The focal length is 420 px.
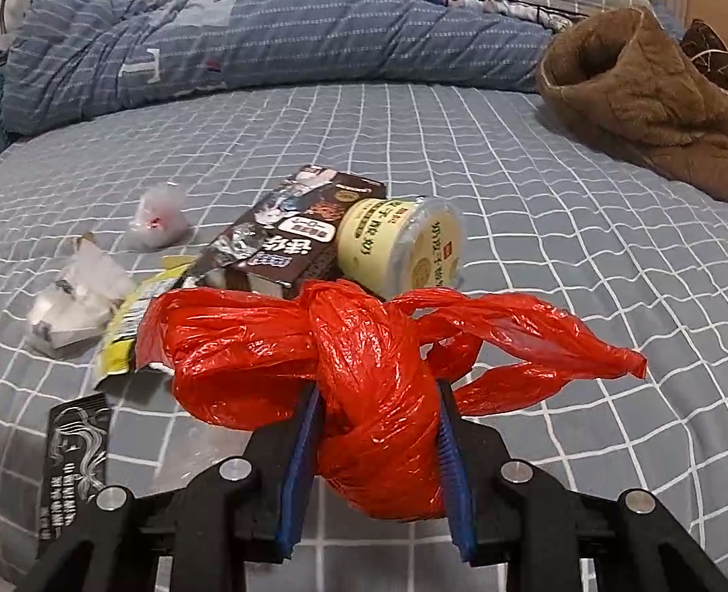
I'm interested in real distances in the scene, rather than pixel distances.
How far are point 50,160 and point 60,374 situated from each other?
2.197 feet

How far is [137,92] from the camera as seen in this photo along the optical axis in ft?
2.692

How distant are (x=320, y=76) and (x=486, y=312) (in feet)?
2.856

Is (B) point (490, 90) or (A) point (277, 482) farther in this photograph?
(B) point (490, 90)

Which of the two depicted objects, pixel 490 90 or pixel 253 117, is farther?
pixel 490 90

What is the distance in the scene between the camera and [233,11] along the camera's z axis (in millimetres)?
734

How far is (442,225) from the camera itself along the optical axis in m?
0.280

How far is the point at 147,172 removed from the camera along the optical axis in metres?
0.541

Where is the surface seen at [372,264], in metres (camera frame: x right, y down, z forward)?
(0.005, -0.021, 0.278)

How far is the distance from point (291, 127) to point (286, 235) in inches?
16.20

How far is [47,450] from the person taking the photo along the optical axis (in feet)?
0.692

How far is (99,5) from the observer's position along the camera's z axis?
75.3cm

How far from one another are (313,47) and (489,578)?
907 mm

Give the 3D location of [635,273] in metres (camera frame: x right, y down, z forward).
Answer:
(0.250, -0.021, 0.325)

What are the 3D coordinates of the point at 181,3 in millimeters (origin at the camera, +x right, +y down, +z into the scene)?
(-483, -752, 807)

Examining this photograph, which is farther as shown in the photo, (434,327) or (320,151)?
(320,151)

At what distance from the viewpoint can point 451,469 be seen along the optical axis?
80 millimetres

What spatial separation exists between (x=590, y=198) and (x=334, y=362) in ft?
1.431

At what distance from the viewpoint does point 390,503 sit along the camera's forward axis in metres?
0.097

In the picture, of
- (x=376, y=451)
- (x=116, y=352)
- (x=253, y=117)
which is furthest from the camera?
(x=253, y=117)

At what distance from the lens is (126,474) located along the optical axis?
206 millimetres

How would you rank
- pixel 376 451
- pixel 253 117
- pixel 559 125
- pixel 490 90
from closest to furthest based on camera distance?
pixel 376 451
pixel 559 125
pixel 253 117
pixel 490 90

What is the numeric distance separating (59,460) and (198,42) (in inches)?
34.63
